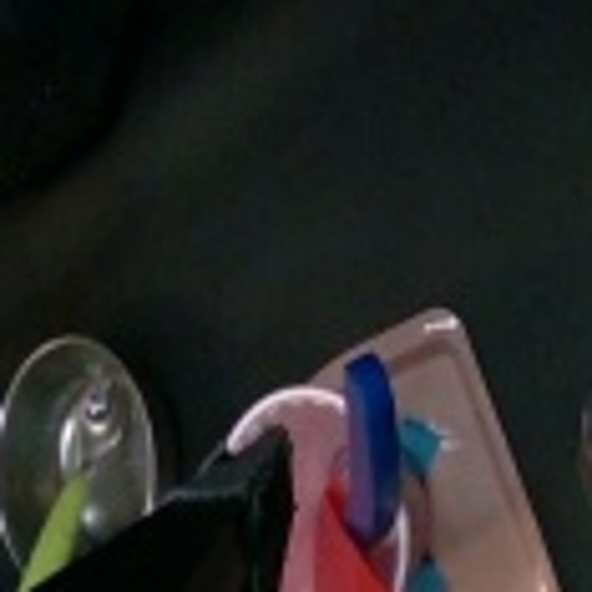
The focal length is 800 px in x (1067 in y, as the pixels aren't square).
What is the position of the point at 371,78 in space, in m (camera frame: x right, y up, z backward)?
(0.048, 0.101, -0.499)

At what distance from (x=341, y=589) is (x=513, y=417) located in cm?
13.3

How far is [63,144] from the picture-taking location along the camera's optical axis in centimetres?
56.8

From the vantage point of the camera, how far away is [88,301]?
1.867ft

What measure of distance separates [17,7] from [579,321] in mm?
398

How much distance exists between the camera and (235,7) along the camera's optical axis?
548 millimetres

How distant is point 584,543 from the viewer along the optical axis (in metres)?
0.41

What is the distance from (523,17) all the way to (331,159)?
5.22 inches

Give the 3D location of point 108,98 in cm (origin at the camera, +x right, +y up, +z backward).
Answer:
(-12.5, 10.0, -56.6)

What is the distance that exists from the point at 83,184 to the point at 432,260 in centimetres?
25.9

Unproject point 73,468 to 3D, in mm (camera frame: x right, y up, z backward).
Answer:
(-145, -86, -542)

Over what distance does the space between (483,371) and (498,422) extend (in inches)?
0.93

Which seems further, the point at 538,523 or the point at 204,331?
the point at 204,331

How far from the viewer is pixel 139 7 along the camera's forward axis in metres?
0.57

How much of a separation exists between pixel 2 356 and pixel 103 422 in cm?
10.6

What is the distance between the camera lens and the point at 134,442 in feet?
1.74

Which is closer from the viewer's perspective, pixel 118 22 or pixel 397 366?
pixel 397 366

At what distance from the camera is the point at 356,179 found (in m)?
0.49

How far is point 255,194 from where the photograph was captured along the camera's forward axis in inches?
20.63

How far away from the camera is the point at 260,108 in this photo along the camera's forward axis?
1.738 feet

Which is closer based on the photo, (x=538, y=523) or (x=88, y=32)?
(x=538, y=523)
